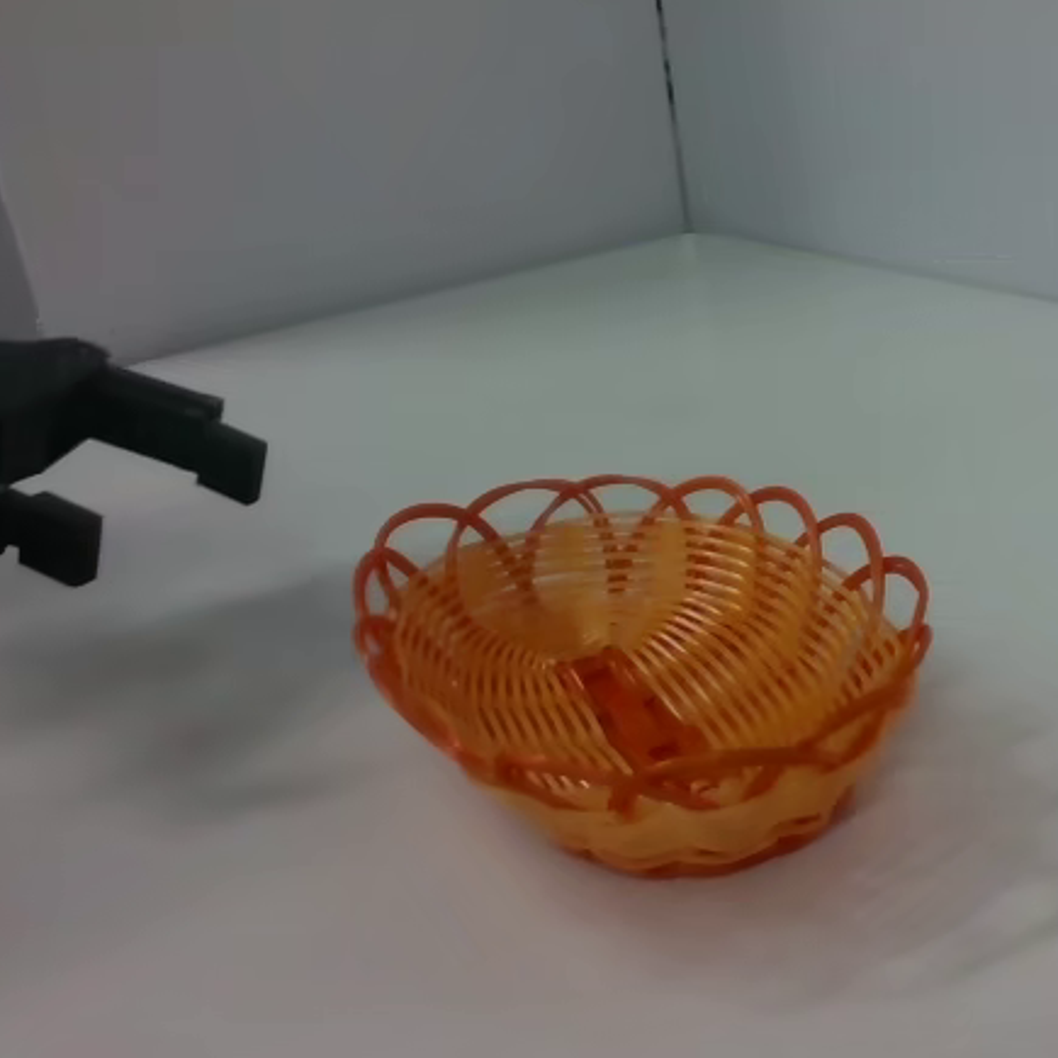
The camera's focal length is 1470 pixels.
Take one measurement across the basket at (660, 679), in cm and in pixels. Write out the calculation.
Actual size ~ 12.5 cm
Opposite edges: (373, 676), (913, 676)
Size in the image = 913 - 373 = 540 px
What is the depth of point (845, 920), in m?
0.295
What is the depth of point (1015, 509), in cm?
47.8
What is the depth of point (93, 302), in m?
0.801
